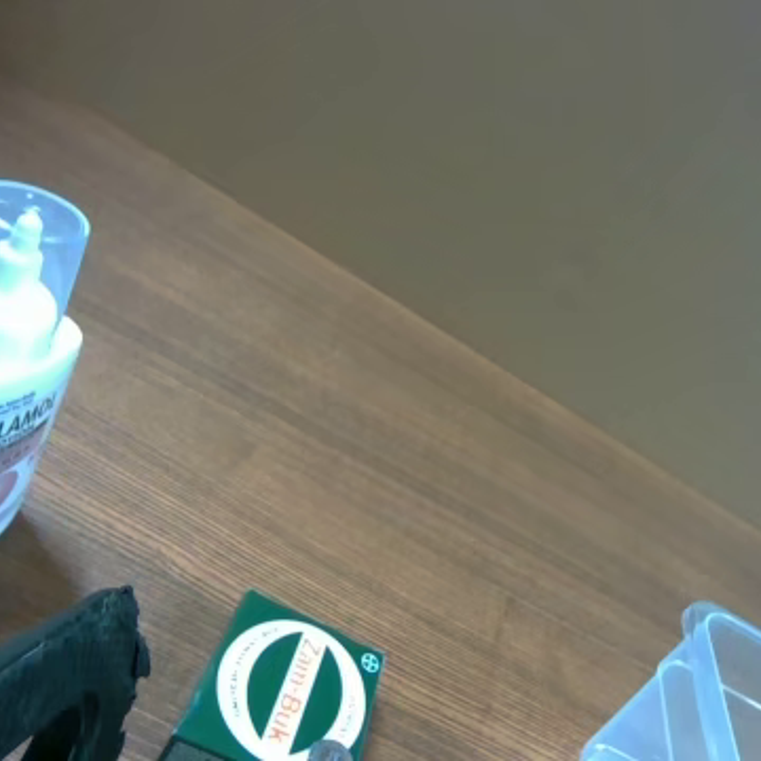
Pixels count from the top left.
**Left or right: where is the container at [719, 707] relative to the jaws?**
right

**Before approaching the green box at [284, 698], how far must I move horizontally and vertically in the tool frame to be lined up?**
left 7 cm, down 13 cm

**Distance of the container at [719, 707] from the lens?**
24 cm

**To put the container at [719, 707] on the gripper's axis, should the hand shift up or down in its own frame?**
down

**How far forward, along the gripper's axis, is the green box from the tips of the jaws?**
9 cm

